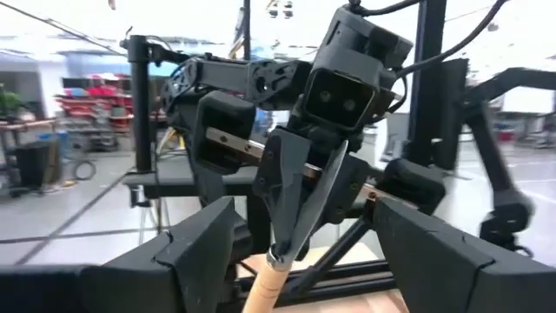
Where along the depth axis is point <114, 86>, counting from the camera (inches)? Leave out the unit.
176.2
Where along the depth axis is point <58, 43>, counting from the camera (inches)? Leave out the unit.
166.1
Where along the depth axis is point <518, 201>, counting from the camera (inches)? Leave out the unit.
21.6
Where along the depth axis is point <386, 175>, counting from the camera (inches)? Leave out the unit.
8.7
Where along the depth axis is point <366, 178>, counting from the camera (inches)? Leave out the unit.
8.5
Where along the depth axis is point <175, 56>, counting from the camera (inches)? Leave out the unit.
32.1
